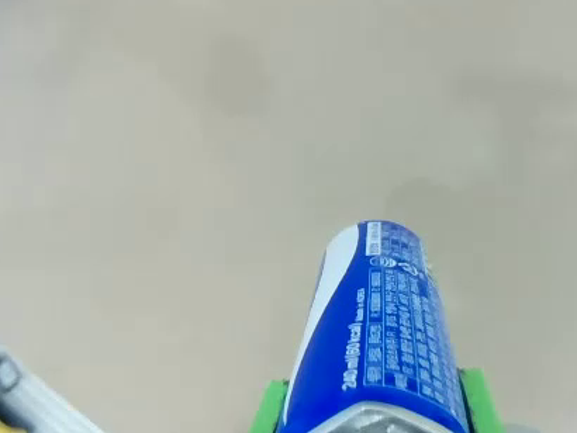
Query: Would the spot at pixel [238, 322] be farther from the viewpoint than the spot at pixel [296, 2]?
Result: yes
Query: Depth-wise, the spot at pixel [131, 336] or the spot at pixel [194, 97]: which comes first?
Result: the spot at pixel [194, 97]
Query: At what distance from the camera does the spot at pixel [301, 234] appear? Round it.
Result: 37 cm
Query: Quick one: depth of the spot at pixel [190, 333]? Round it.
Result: 41 cm
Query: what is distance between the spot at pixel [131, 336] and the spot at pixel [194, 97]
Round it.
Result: 21 cm
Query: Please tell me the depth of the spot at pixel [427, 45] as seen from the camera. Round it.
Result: 32 cm
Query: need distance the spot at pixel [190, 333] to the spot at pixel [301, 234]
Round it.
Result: 13 cm
